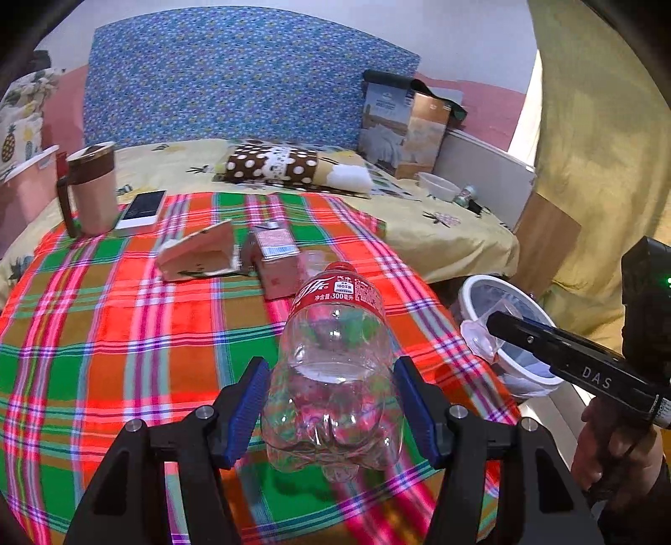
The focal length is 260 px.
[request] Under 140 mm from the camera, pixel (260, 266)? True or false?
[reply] False.
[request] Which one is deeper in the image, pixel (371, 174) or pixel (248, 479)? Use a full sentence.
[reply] Looking at pixel (248, 479) and pixel (371, 174), the one further back is pixel (371, 174).
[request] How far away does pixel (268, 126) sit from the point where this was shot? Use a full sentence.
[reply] Pixel (268, 126) lies at roughly 1057 mm from the camera.
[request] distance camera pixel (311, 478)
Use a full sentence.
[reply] The z-distance from the camera to pixel (311, 478) is 122 mm.
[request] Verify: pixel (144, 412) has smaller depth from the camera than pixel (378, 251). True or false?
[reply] True.
